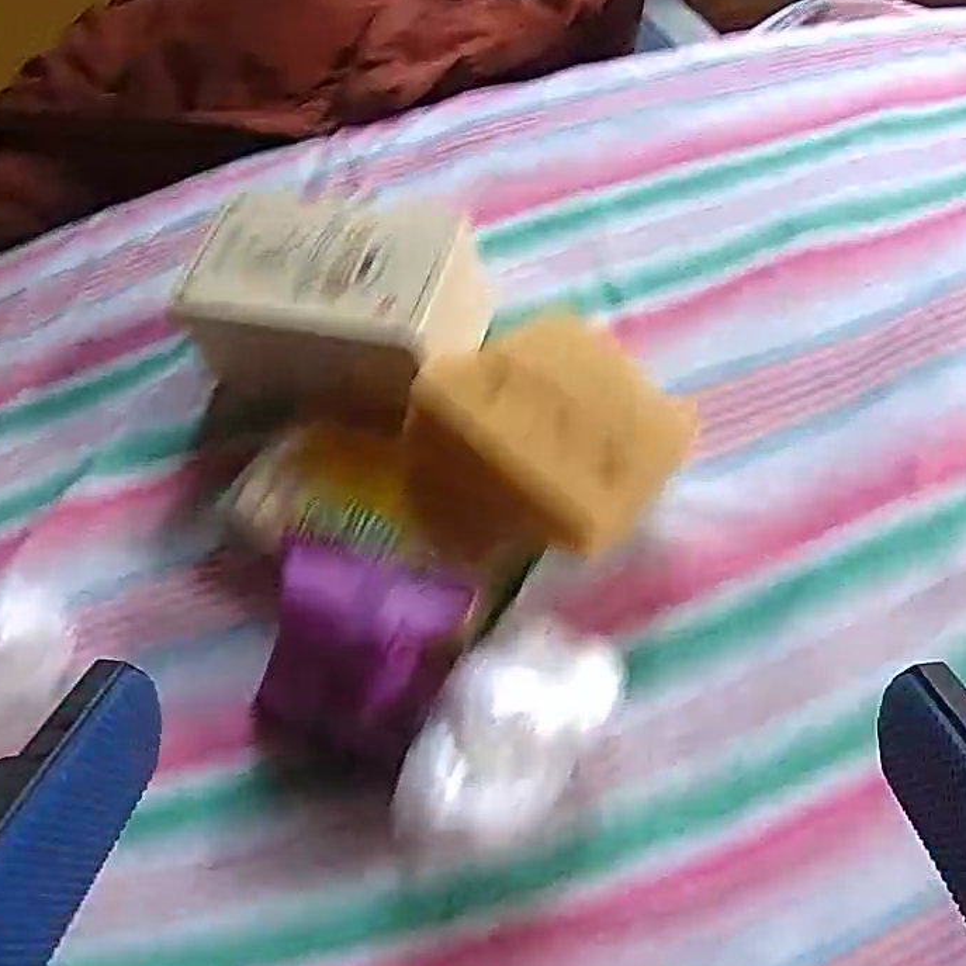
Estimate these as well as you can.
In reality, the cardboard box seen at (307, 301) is 6.7 cm wide.
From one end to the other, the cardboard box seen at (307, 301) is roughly 11.1 cm.
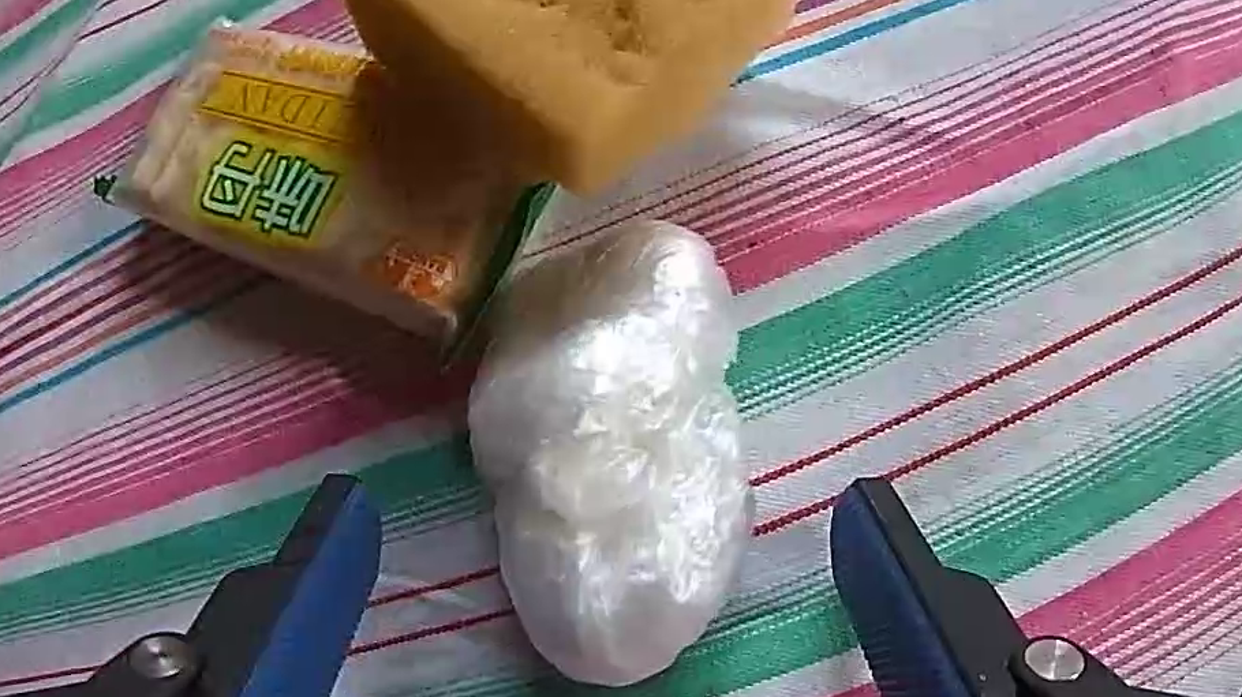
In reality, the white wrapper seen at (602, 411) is 4.0 cm wide.
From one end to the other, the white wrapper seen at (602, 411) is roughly 6.8 cm.
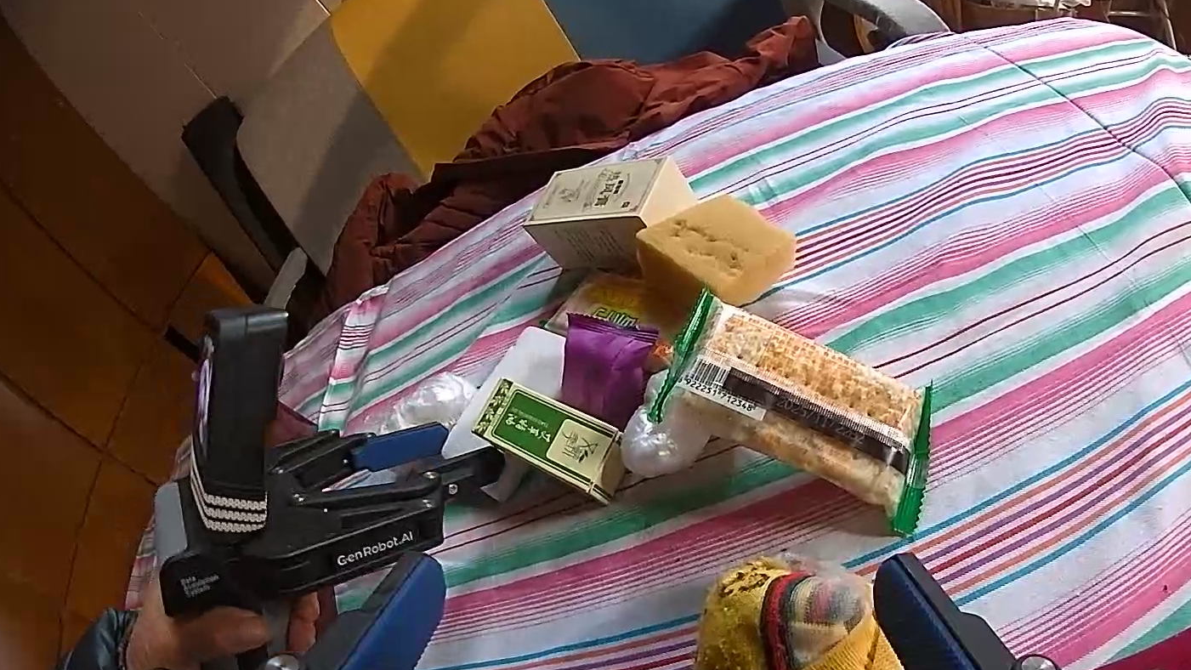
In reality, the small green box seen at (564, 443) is 3.1 cm wide.
